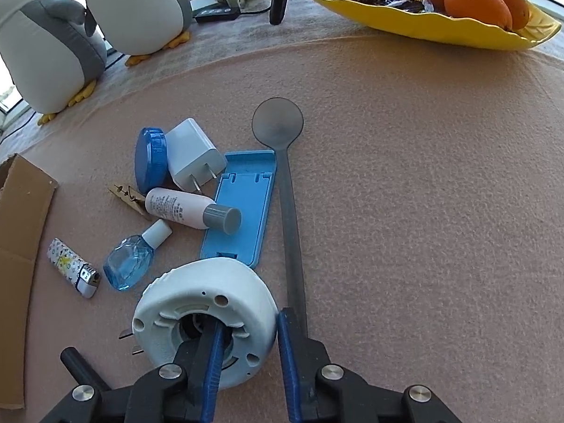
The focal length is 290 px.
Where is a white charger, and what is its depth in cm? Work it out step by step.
Location: (196, 160)
Edges: (170, 173), (210, 140)
Size in pixels = √((210 - 170)² + (173 - 140)²) = 52 px
Real size ≈ 3.4 cm
Distance = focal length × real size / size in pixels = 290 × 3.4 / 52 = 19.0 cm
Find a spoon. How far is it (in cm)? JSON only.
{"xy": [276, 120], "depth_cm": 19.5}
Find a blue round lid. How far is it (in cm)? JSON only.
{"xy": [151, 162], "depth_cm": 18.0}
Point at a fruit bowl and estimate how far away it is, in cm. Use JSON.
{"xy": [432, 26], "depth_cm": 14.2}
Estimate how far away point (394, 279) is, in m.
0.136
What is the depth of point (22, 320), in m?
0.206
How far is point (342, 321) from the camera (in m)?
0.138
